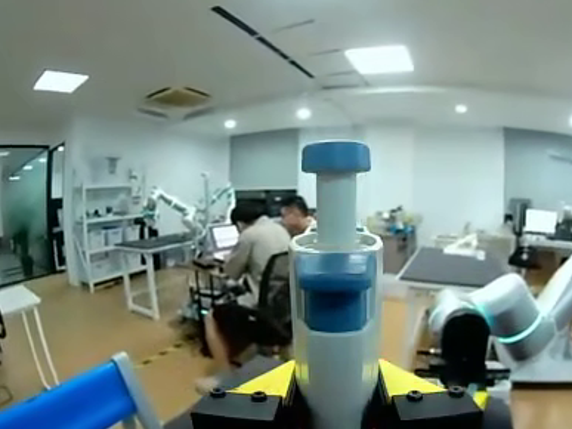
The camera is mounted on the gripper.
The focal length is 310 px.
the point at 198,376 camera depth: 1.9m
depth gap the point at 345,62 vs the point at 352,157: 2.9m
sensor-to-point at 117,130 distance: 4.3m
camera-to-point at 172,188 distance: 5.3m
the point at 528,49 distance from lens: 1.9m
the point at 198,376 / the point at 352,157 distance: 2.3m
